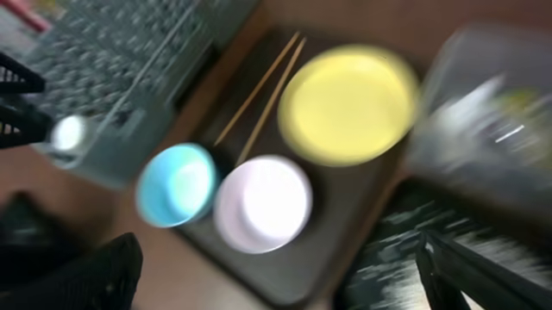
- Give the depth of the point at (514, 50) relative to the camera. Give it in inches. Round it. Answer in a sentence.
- Seen from the camera, the point at (514, 50) lies at a depth of 11 in.
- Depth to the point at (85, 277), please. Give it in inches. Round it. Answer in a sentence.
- In this image, the depth of the point at (85, 277) is roughly 3 in.
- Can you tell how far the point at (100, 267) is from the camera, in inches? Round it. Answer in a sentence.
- Measured from the camera, the point at (100, 267) is 3 in away.
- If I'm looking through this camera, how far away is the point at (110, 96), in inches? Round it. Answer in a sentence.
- By my estimate, the point at (110, 96) is 22 in from the camera.
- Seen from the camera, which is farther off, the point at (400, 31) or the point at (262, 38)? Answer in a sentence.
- Between the point at (400, 31) and the point at (262, 38), the greater distance from the camera belongs to the point at (262, 38).
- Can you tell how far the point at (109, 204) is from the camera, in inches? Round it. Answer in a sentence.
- The point at (109, 204) lies at roughly 19 in from the camera.
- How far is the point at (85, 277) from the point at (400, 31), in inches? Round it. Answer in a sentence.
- The actual distance between the point at (85, 277) and the point at (400, 31) is close to 20 in.
